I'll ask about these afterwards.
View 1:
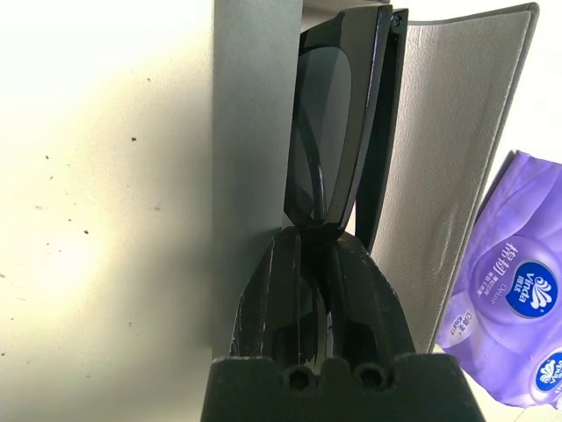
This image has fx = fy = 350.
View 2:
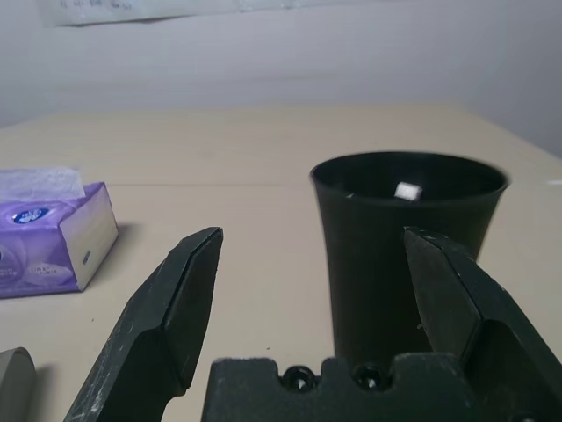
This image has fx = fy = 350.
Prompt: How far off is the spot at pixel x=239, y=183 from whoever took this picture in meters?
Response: Seen from the camera, the spot at pixel x=239, y=183 lies at a depth of 0.475 metres.

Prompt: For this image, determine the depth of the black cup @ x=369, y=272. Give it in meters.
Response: The camera is separated from the black cup @ x=369, y=272 by 0.145 metres.

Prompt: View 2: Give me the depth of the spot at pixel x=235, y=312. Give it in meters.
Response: The spot at pixel x=235, y=312 has a depth from the camera of 0.250 metres.

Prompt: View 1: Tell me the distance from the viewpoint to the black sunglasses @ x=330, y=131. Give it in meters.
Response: The camera is separated from the black sunglasses @ x=330, y=131 by 0.106 metres.

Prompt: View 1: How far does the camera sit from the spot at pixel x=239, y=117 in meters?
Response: The distance between the lens and the spot at pixel x=239, y=117 is 0.119 metres.

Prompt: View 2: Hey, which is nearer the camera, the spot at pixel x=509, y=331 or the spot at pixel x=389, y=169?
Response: Out of the spot at pixel x=509, y=331 and the spot at pixel x=389, y=169, closest to the camera is the spot at pixel x=509, y=331.

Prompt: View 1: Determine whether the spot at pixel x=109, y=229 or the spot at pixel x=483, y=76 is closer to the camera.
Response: Checking the spot at pixel x=109, y=229 against the spot at pixel x=483, y=76, the one with less depth is the spot at pixel x=483, y=76.

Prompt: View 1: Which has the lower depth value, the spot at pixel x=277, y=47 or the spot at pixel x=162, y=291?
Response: Comparing the spot at pixel x=277, y=47 and the spot at pixel x=162, y=291, the smaller distance from the camera belongs to the spot at pixel x=277, y=47.

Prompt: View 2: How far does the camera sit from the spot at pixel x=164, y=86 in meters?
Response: Along the camera's viewing axis, the spot at pixel x=164, y=86 is 1.347 metres out.

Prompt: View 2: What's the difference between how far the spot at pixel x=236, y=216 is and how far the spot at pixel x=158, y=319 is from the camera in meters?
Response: The spot at pixel x=236, y=216 sits deeper in the scene than the spot at pixel x=158, y=319, by 0.309 metres.

